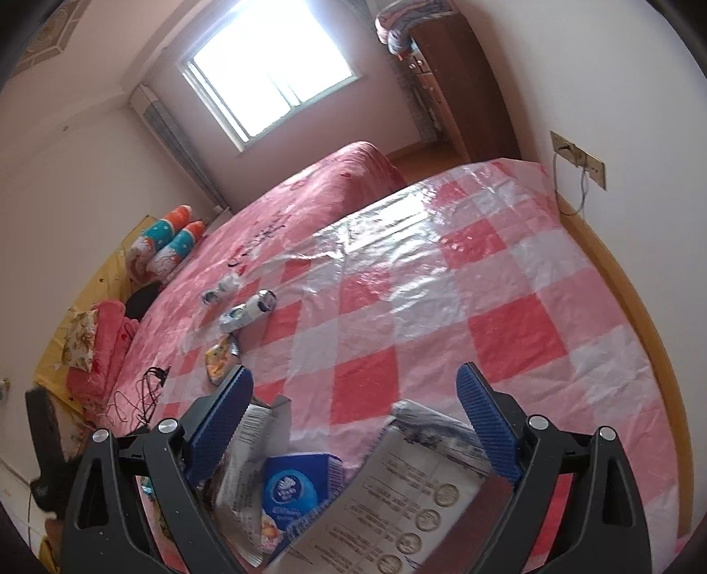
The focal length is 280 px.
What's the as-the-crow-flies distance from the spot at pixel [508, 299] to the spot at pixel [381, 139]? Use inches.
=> About 98.7 inches.
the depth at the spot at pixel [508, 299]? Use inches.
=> Its depth is about 7.0 inches.
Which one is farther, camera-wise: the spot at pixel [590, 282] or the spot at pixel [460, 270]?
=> The spot at pixel [460, 270].
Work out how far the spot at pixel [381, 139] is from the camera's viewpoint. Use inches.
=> I'd estimate 89.5 inches.
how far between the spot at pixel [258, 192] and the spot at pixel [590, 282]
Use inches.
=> approx 120.6 inches
